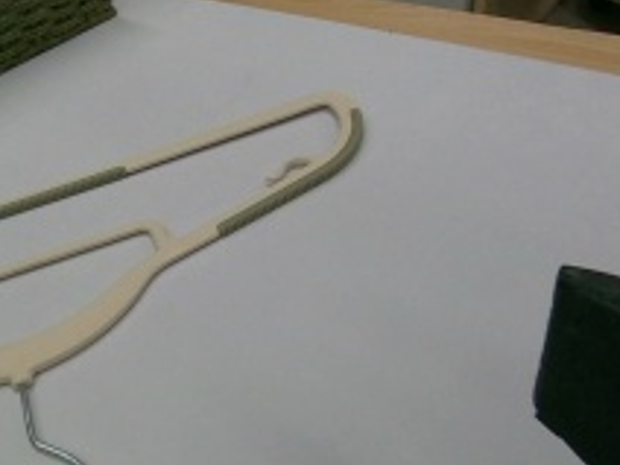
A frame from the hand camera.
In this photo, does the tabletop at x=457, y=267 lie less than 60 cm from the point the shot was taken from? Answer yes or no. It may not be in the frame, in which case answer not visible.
yes
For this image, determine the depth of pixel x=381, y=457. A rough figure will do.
21 cm
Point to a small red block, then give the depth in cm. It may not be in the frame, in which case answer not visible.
not visible
